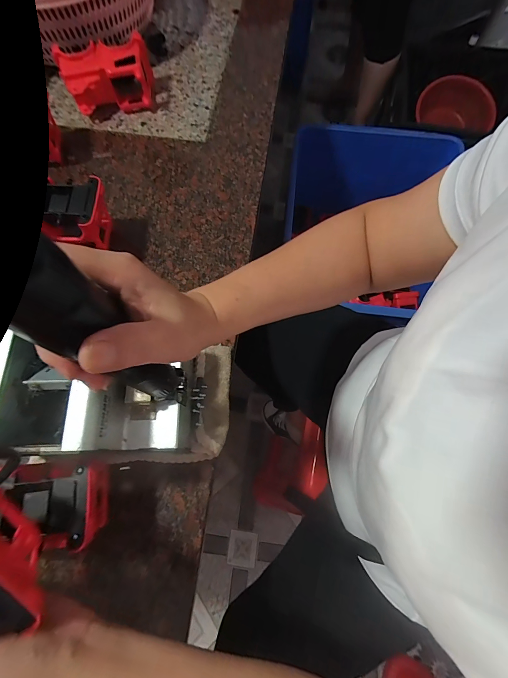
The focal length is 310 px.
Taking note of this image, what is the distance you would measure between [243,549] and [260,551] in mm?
51

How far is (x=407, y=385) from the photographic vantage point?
8.15 inches

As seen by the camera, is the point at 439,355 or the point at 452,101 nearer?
the point at 439,355

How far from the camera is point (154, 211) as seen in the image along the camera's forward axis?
0.506m

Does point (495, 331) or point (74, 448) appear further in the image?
point (74, 448)

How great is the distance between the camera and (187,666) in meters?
0.219

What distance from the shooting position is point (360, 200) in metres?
1.089

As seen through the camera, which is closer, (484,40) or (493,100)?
(493,100)

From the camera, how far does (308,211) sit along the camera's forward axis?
45.18 inches

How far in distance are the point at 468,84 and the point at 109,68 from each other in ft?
4.013

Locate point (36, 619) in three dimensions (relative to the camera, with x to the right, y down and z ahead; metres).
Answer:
(-0.136, 0.175, 0.194)

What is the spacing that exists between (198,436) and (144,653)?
186mm

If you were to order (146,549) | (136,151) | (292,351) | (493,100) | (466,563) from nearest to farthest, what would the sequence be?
1. (466,563)
2. (146,549)
3. (292,351)
4. (136,151)
5. (493,100)

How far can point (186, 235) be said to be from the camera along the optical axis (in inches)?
19.25

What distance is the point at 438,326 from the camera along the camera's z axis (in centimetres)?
19.6

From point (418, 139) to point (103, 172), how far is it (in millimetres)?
891

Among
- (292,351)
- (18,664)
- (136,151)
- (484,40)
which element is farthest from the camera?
(484,40)

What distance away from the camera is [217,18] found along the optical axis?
0.676 metres

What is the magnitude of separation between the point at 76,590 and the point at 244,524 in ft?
2.309

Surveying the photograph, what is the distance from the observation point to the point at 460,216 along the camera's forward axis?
21.1cm

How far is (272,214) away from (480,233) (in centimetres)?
123.8

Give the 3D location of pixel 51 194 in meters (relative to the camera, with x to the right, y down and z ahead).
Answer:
(-0.266, -0.189, 0.407)

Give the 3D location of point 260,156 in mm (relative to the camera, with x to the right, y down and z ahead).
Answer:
(11, -323, 548)
